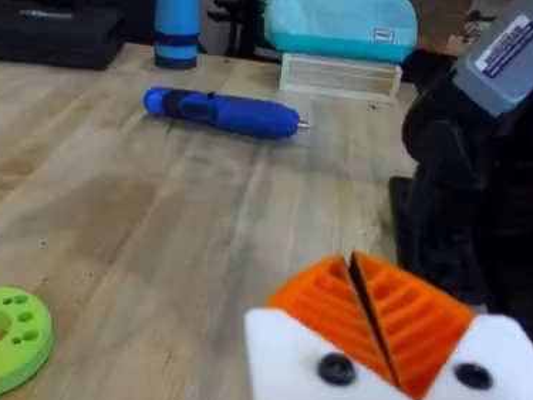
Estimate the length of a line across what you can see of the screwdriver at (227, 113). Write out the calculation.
Actual size ≈ 22.5 cm
Opposite edges: (144, 102), (308, 125)
Apparent size = √((308 − 144)² + (125 − 102)²) = 166 px
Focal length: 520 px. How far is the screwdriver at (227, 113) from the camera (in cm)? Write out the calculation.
Distance = focal length × actual size / apparent size = 520 × 22.5 / 166 = 70.5 cm
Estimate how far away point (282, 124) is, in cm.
64.5
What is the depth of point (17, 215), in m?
0.48
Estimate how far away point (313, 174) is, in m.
0.60
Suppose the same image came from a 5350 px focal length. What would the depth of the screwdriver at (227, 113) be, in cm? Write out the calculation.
Distance = focal length × actual size / apparent size = 5350 × 22.5 / 166 = 725.2 cm
